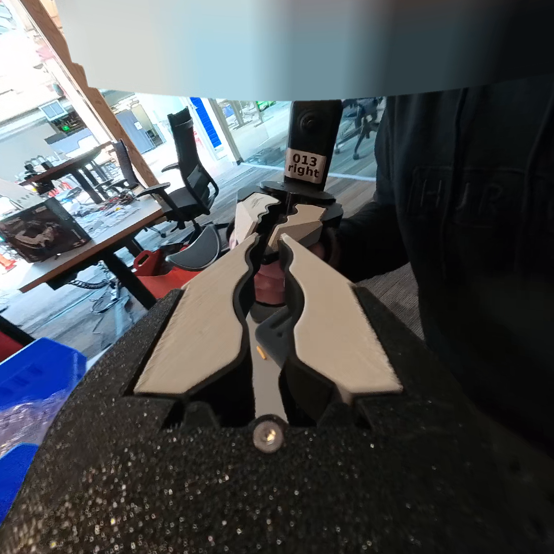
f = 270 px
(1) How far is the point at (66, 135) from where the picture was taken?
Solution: About 13.6 ft.
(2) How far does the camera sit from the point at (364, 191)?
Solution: About 6.8 ft.
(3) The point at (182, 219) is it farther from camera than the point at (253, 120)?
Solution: No.
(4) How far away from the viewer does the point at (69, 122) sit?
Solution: About 14.2 ft.
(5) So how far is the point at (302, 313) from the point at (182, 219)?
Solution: About 6.5 ft.
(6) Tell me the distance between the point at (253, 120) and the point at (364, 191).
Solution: About 10.0 ft.
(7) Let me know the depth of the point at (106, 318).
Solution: About 6.9 ft.
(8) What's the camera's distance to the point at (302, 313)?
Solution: About 0.3 ft.
